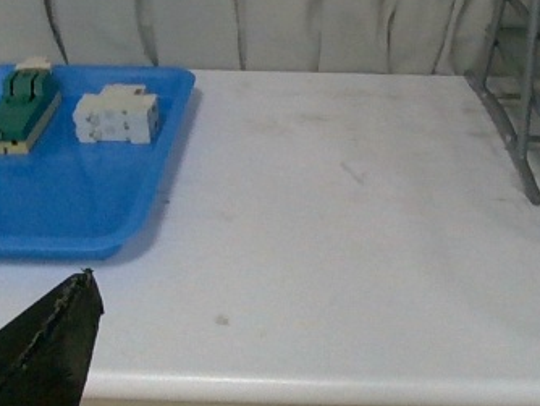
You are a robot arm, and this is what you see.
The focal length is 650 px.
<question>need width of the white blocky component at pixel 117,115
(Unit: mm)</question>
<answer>Around 83 millimetres.</answer>
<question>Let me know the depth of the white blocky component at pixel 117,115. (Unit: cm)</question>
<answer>Around 63.7 centimetres.</answer>
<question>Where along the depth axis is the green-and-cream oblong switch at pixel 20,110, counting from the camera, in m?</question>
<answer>Around 0.651 metres.</answer>
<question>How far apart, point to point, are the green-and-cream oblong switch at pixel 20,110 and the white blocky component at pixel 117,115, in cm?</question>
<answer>Around 10.3 centimetres.</answer>
